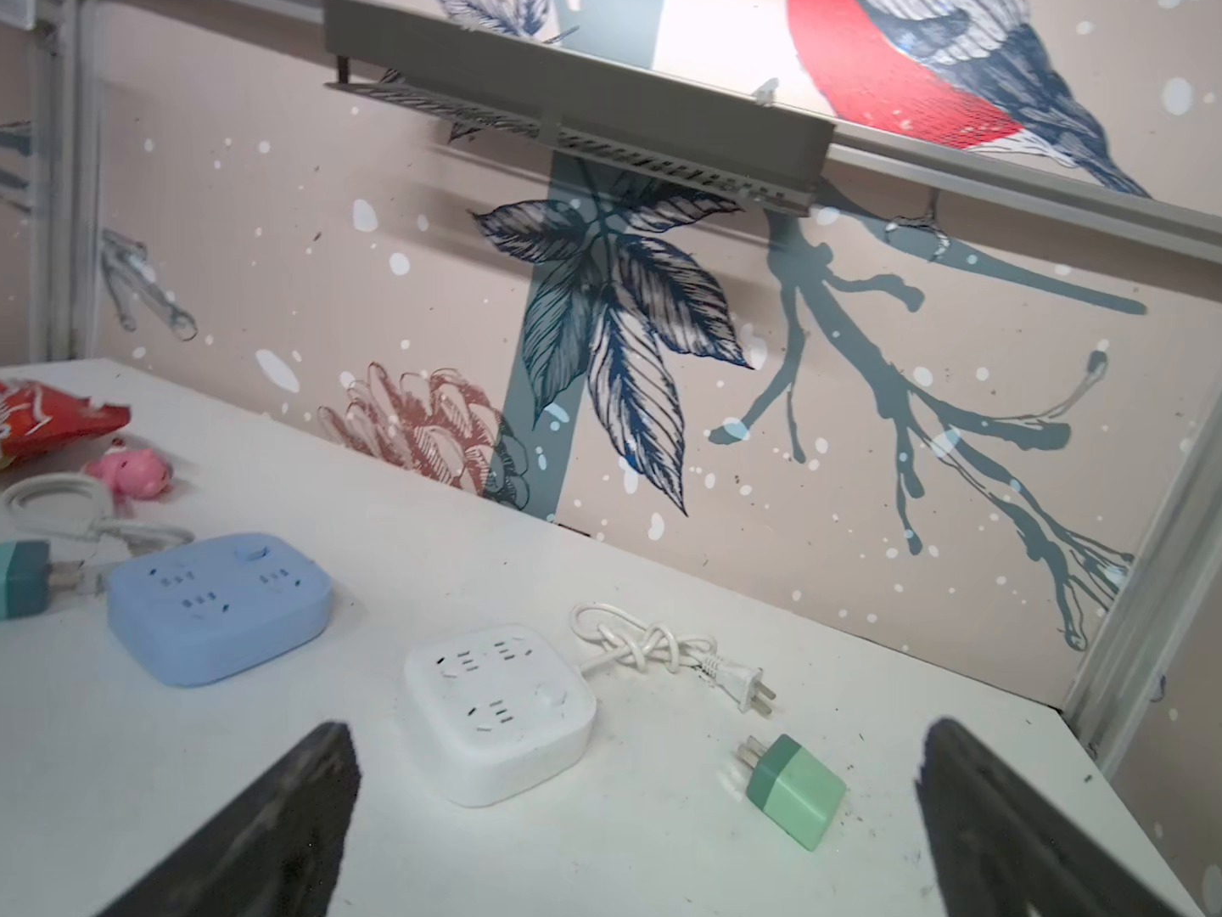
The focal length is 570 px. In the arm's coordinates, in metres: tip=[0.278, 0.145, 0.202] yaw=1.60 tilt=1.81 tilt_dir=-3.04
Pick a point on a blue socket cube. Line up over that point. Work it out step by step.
Blue socket cube: pixel (220, 604)
Where the gripper would land: below the image
Offset right in the image ≈ -0.206 m
Offset up in the image ≈ 0.222 m
Image right, in the arm's axes = (cos(yaw), sin(yaw)) = (cos(1.60), sin(1.60)) = (-0.029, 1.000)
Image up, in the arm's axes = (-sin(yaw), cos(yaw)) = (-1.000, -0.029)
Move = offset right × image right + offset up × image up = -0.206 × (-0.029, 1.000) + 0.222 × (-1.000, -0.029) = (-0.216, -0.212) m
Goal = tip + move = (0.278, 0.145) + (-0.216, -0.212) = (0.062, -0.067) m
Length of the move = √((-0.216)² + (-0.212)²) = 0.303 m
Lined up to begin with (within 0.02 m)? 0.303 ≥ 0.02, so no
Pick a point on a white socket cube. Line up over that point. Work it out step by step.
White socket cube: pixel (502, 711)
Where the gripper would land: below the image
Offset right in the image ≈ -0.032 m
Offset up in the image ≈ 0.198 m
Image right, in the arm's axes = (cos(yaw), sin(yaw)) = (cos(1.60), sin(1.60)) = (-0.029, 1.000)
Image up, in the arm's axes = (-sin(yaw), cos(yaw)) = (-1.000, -0.029)
Move = offset right × image right + offset up × image up = -0.032 × (-0.029, 1.000) + 0.198 × (-1.000, -0.029) = (-0.197, -0.038) m
Goal = tip + move = (0.278, 0.145) + (-0.197, -0.038) = (0.081, 0.107) m
Length of the move = √((-0.197)² + (-0.038)²) = 0.201 m
Lined up to begin with (within 0.02 m)? 0.201 ≥ 0.02, so no
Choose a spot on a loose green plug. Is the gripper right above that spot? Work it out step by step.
Loose green plug: pixel (797, 789)
Where the gripper would land: below the image
Offset right in the image ≈ 0.143 m
Offset up in the image ≈ 0.199 m
Image right, in the arm's axes = (cos(yaw), sin(yaw)) = (cos(1.60), sin(1.60)) = (-0.029, 1.000)
Image up, in the arm's axes = (-sin(yaw), cos(yaw)) = (-1.000, -0.029)
Move = offset right × image right + offset up × image up = 0.143 × (-0.029, 1.000) + 0.199 × (-1.000, -0.029) = (-0.203, 0.137) m
Goal = tip + move = (0.278, 0.145) + (-0.203, 0.137) = (0.075, 0.282) m
Length of the move = √((-0.203)² + 0.137²) = 0.245 m
Lined up (within 0.02 m)? 0.245 ≥ 0.02, so no
